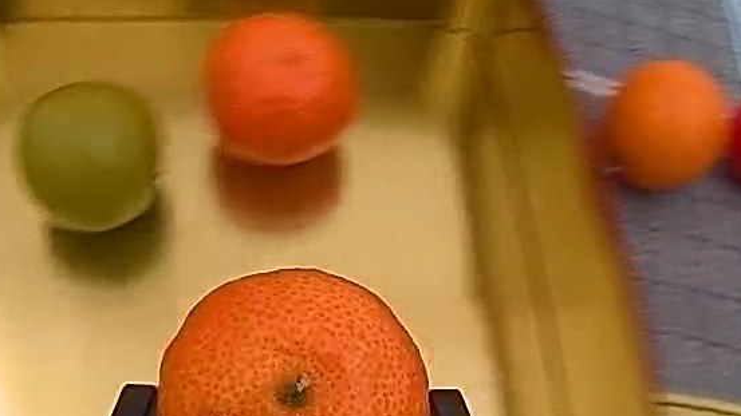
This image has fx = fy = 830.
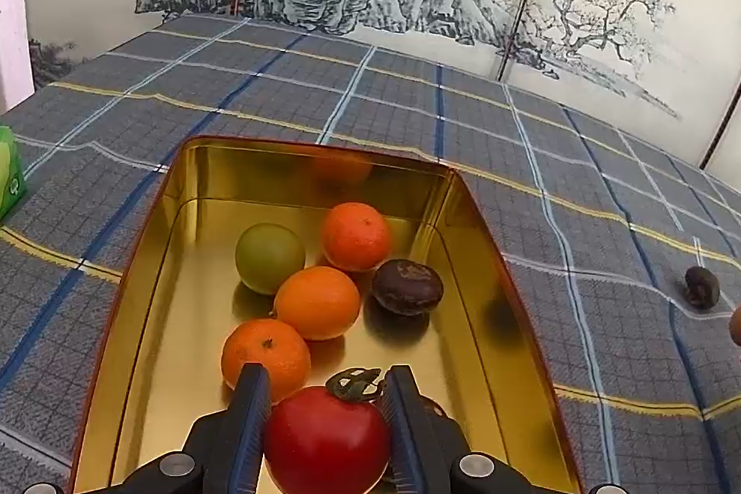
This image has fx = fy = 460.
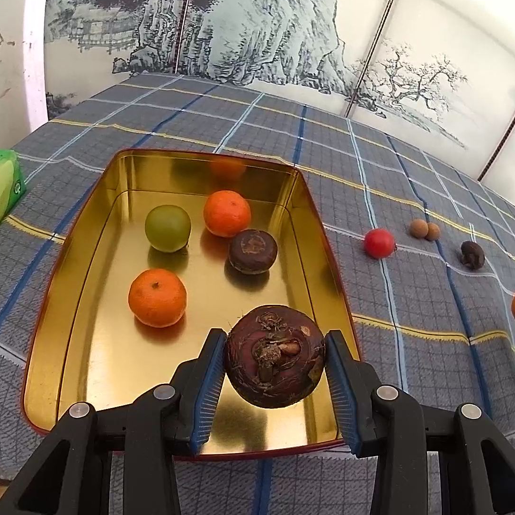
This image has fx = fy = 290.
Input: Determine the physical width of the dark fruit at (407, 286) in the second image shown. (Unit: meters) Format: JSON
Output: {"answer_m": 0.039}
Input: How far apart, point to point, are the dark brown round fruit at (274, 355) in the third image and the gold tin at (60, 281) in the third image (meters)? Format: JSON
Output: {"answer_m": 0.137}
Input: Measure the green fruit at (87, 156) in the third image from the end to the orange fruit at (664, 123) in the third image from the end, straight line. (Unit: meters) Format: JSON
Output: {"answer_m": 0.153}
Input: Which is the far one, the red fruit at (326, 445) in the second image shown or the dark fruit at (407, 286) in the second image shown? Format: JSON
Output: {"answer": "dark fruit"}
